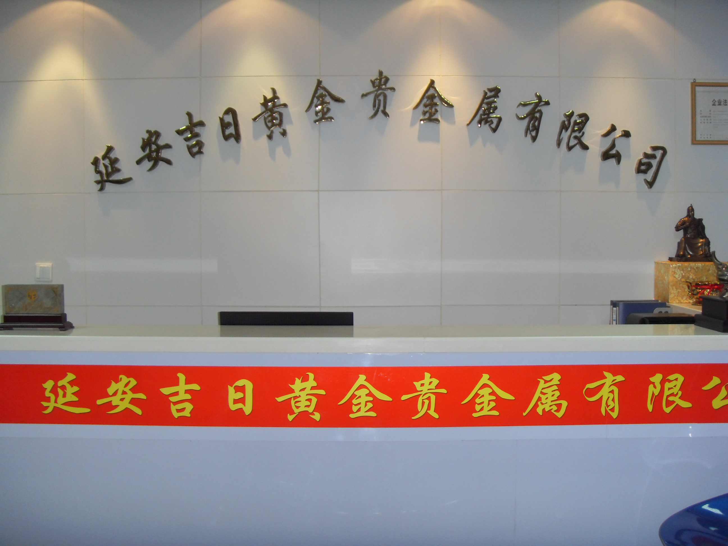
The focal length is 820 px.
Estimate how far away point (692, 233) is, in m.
4.00
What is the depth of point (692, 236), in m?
4.00
